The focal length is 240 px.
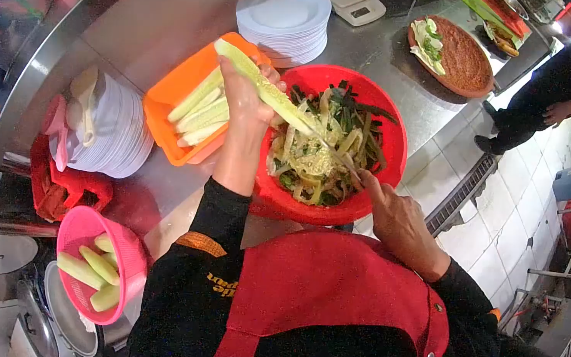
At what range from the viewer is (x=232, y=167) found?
313 millimetres

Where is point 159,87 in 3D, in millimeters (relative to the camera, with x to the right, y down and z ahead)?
(-309, -224, 493)

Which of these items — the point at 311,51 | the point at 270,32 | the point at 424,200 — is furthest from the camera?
the point at 424,200

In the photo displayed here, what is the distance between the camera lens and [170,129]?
527mm

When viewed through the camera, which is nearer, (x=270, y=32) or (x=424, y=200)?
(x=270, y=32)

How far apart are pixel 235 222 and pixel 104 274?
407 mm

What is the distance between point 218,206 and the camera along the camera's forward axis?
332 millimetres

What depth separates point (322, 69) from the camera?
0.451 metres

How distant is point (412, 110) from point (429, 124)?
0.060m

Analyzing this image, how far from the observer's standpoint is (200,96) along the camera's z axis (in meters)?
0.546

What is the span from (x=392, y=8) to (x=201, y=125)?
0.727 metres

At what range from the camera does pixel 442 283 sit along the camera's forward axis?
0.866 ft

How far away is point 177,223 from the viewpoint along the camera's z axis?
515mm

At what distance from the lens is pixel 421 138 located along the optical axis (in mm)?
531

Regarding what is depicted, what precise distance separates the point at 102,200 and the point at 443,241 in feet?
5.676

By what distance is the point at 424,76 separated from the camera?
0.562 metres

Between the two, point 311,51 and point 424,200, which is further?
point 424,200

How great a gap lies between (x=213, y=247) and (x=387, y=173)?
1.093ft

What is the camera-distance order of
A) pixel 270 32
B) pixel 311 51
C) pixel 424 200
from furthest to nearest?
pixel 424 200 > pixel 311 51 > pixel 270 32

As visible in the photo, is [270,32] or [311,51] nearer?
[270,32]

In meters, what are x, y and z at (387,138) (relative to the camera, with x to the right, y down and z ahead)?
(0.204, -0.080, 0.441)

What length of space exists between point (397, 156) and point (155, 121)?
53.3 centimetres

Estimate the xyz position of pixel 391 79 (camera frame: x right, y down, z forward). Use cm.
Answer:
(29.1, -27.6, 57.0)
